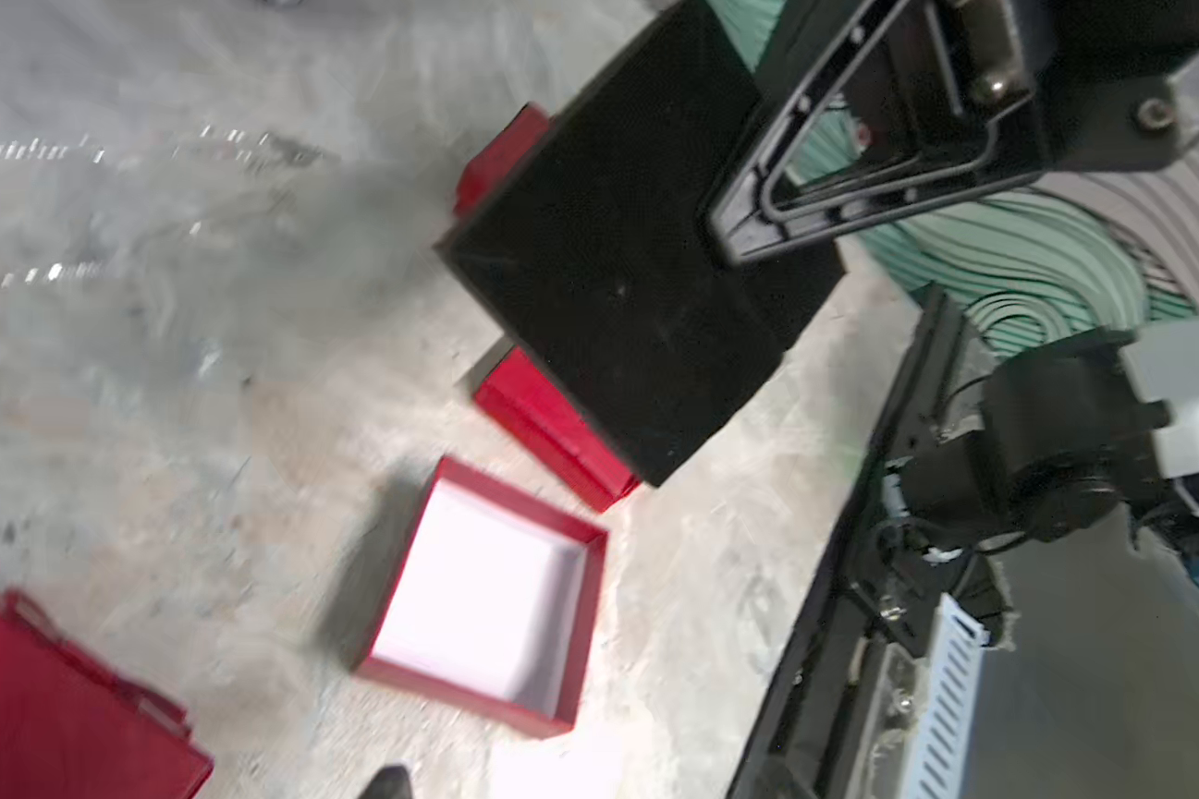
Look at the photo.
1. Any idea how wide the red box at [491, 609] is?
About 8.6 cm.
